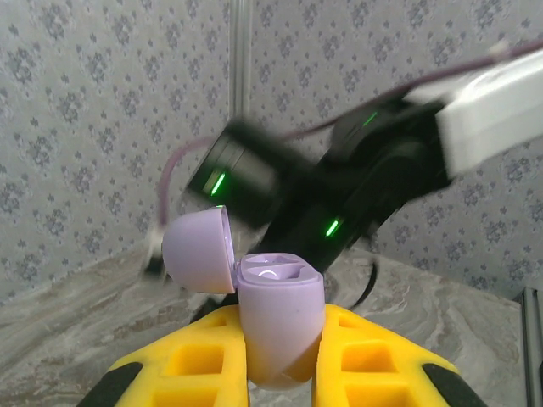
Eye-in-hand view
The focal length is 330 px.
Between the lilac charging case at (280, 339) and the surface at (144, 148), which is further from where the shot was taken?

The surface at (144, 148)

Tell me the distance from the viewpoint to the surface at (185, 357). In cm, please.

6.8 cm

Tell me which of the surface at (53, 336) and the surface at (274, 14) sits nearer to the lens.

The surface at (53, 336)

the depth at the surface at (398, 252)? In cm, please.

78.8 cm

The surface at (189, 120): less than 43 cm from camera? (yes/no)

No

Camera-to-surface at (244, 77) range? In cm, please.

87.0 cm

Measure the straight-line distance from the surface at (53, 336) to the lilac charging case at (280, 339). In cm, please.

54.5 cm

